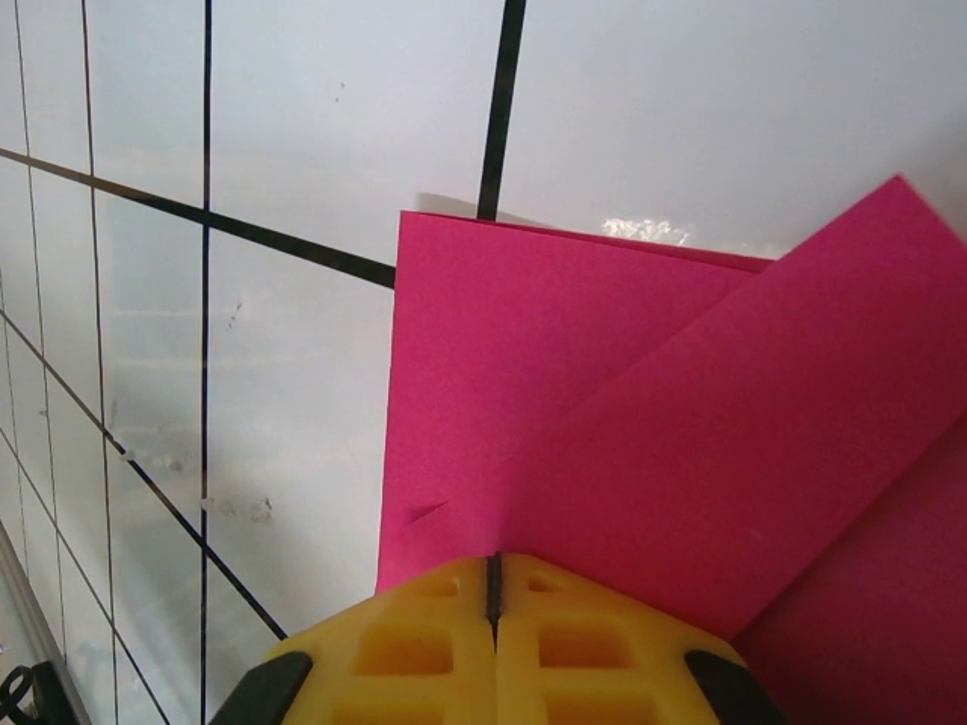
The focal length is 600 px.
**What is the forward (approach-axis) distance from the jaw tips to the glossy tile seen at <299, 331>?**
5 cm.

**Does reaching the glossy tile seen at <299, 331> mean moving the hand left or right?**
Left.

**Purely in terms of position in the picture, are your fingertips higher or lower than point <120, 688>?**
Higher.

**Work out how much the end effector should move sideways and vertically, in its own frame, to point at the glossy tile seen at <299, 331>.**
Left: 4 cm; up: 2 cm.

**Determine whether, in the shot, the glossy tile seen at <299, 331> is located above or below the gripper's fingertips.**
Above.

